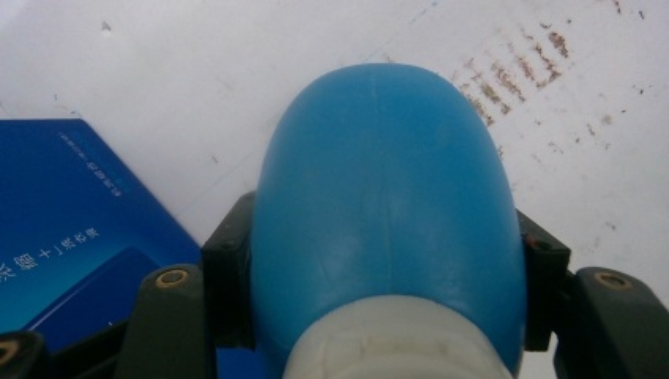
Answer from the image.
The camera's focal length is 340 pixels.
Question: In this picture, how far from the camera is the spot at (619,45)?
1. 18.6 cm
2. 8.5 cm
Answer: 1. 18.6 cm

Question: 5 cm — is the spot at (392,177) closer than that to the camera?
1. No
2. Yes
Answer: 1. No

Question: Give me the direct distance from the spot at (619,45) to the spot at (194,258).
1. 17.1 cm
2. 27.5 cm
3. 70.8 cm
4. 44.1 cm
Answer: 2. 27.5 cm

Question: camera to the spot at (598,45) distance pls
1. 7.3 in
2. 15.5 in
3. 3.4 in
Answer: 1. 7.3 in

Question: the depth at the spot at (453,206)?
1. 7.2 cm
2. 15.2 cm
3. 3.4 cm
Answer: 1. 7.2 cm

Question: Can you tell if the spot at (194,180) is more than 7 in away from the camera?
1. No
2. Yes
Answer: 2. Yes

